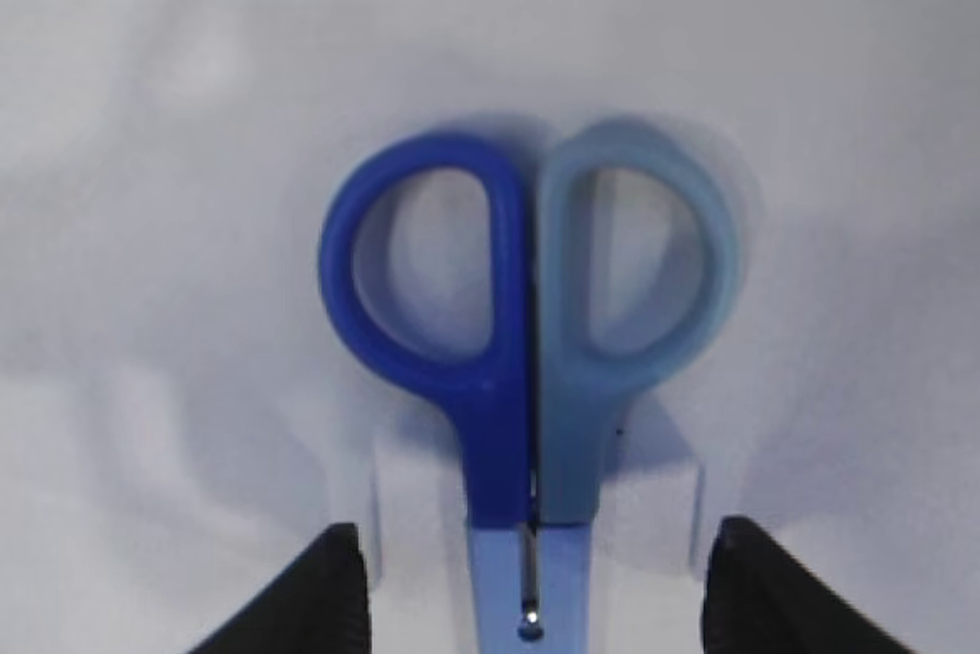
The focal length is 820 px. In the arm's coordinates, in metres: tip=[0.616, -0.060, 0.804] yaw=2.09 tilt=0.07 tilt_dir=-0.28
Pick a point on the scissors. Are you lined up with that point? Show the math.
Scissors: pixel (533, 406)
Going straight down, the gripper lands at: (531, 542)
Gap right in the image ≈ 0.000 m
Gap up in the image ≈ 0.022 m
Image right, in the arm's axes = (cos(yaw), sin(yaw)) = (cos(2.09), sin(2.09)) = (-0.496, 0.868)
Image up, in the arm's axes = (-sin(yaw), cos(yaw)) = (-0.868, -0.496)
Move = gap right * image right + gap up * image up = 0.000 * (-0.496, 0.868) + 0.022 * (-0.868, -0.496) = (-0.019, -0.011) m
New position = tip + move = (0.616, -0.060) + (-0.019, -0.011) = (0.597, -0.071) m
Length of the move = sqrt((-0.019)^2 + (-0.011)^2) = 0.022 m
Lined up (within 0.02 m)? 0.022 >= 0.02, so no
